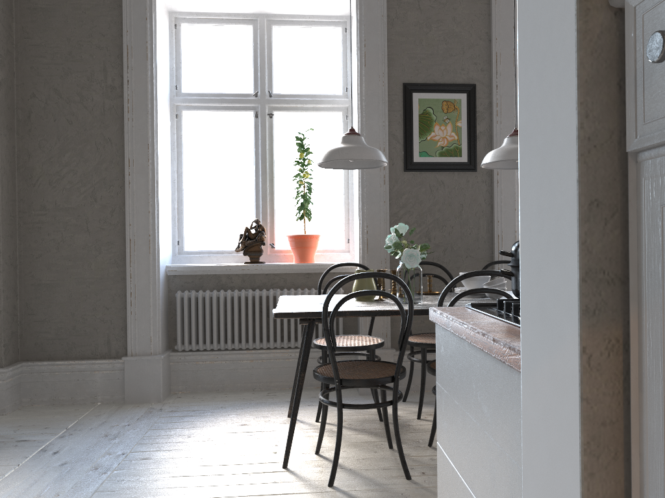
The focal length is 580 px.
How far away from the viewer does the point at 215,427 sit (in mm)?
3266

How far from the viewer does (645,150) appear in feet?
1.87

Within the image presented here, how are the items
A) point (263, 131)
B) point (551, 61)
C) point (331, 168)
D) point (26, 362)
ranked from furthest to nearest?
point (263, 131)
point (26, 362)
point (331, 168)
point (551, 61)

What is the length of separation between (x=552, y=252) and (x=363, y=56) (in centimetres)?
354

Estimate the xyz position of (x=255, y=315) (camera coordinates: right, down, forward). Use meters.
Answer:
(-0.71, 0.47, 4.04)

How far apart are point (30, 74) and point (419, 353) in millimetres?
3143

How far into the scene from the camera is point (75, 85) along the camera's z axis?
150 inches

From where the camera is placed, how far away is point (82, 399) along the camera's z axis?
3.80m

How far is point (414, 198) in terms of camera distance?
13.2ft

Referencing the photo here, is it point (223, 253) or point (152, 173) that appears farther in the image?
point (223, 253)

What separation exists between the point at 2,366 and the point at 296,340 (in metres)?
1.86

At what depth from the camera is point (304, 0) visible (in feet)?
13.3

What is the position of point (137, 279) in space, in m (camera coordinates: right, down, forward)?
(-1.46, 0.21, 3.83)

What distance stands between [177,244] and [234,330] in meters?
0.77

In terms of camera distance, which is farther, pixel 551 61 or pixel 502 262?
pixel 502 262

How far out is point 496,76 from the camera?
4041 mm

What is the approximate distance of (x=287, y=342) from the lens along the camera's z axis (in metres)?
4.06

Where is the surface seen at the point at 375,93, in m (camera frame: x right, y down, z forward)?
(0.13, -1.07, 3.96)

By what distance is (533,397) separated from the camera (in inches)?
29.4

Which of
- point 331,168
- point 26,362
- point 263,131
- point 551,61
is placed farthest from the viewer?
point 263,131

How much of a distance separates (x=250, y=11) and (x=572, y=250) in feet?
13.6

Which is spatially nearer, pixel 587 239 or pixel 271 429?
pixel 587 239

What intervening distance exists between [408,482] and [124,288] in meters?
2.36
